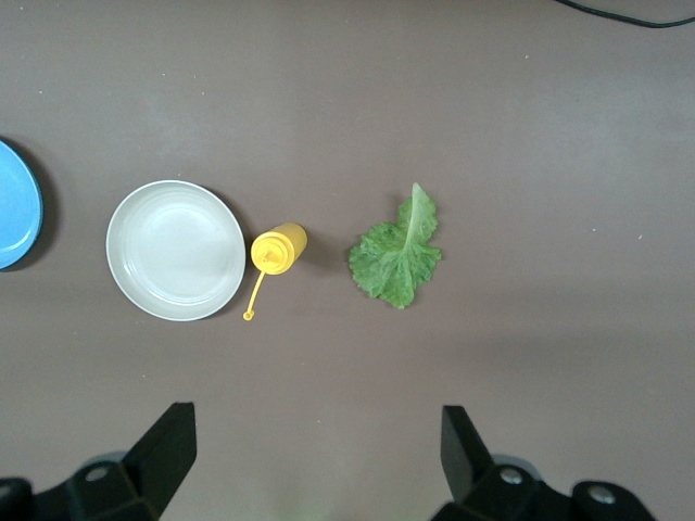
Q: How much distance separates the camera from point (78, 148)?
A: 23.1 in
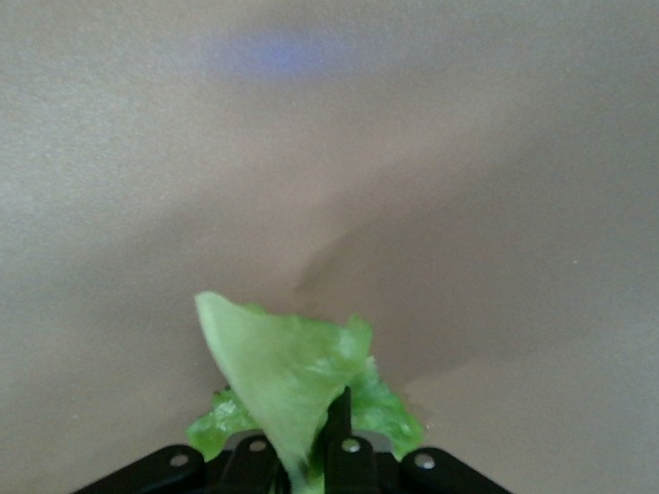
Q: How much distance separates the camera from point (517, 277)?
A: 6.2 in
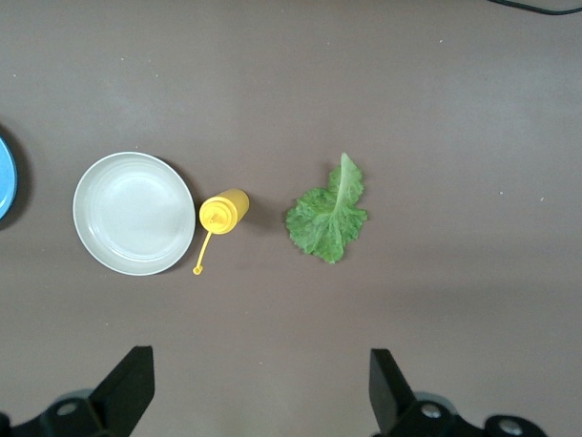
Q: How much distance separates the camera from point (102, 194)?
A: 23.4 in
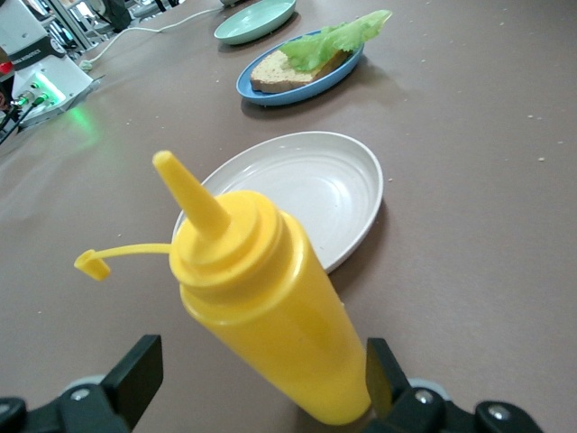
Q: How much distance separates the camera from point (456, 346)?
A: 7.9 in
